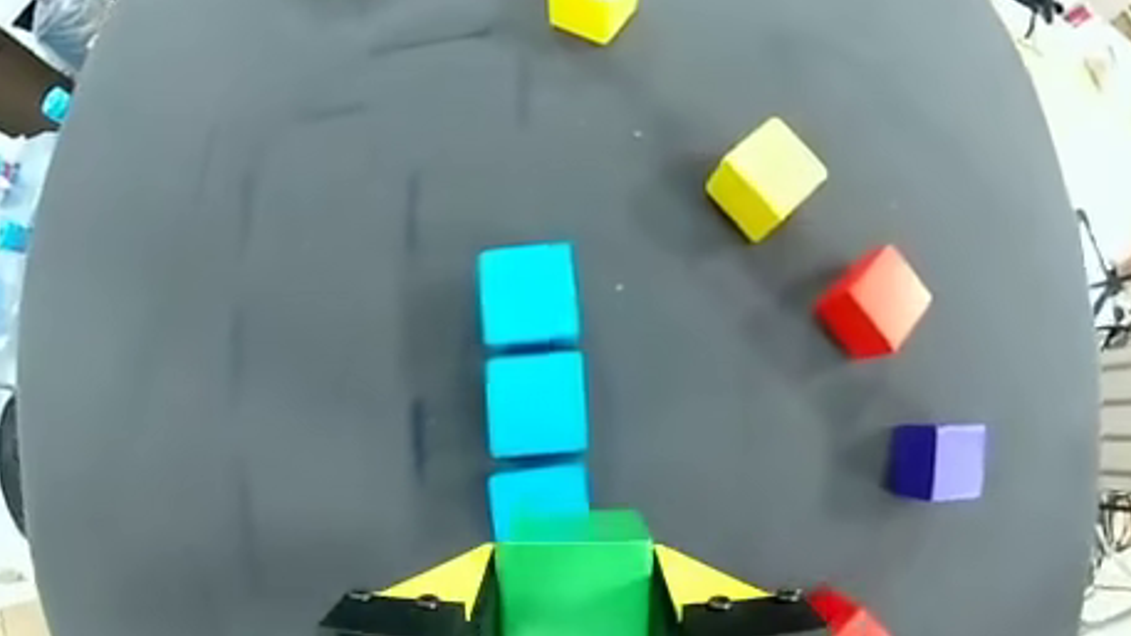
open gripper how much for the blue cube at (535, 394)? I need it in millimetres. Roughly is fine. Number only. 30
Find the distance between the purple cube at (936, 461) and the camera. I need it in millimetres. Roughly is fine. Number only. 159
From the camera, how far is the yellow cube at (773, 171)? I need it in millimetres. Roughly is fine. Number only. 169
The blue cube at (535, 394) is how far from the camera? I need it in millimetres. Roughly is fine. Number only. 161
